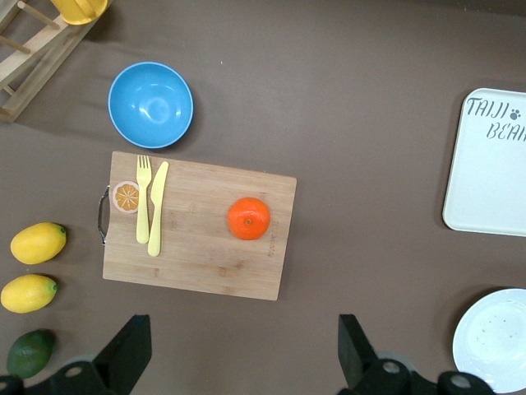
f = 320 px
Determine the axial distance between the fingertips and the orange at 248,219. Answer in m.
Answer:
0.36
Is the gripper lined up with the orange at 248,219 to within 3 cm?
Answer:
yes
